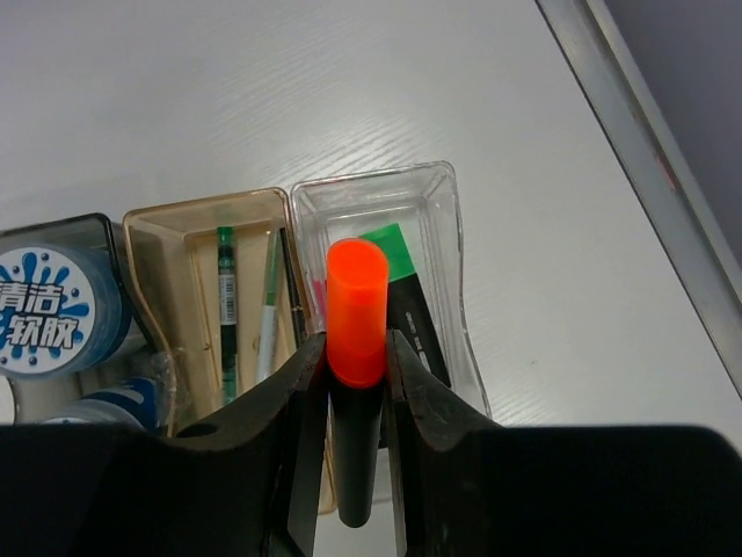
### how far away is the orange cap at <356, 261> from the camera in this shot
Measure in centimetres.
around 11.7cm

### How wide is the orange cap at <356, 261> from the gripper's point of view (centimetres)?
around 1.5cm

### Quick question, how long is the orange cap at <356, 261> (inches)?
around 1.6in

